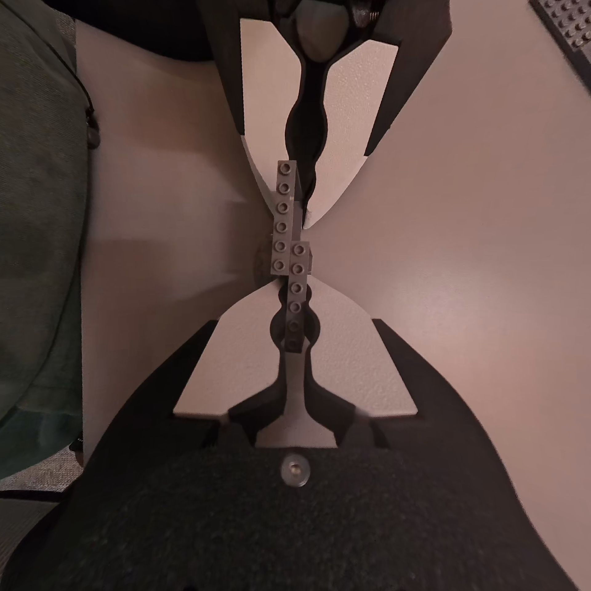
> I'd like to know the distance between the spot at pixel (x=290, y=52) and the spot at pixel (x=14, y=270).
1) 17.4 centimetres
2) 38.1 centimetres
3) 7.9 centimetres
1
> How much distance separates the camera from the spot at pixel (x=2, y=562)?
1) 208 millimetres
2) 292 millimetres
1
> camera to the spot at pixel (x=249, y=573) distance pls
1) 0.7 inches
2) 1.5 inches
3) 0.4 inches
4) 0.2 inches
2
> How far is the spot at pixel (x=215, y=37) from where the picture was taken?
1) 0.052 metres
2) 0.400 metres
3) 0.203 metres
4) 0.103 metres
4
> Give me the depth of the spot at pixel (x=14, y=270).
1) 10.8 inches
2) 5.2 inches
2
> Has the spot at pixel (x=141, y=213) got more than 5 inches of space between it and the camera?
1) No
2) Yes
2
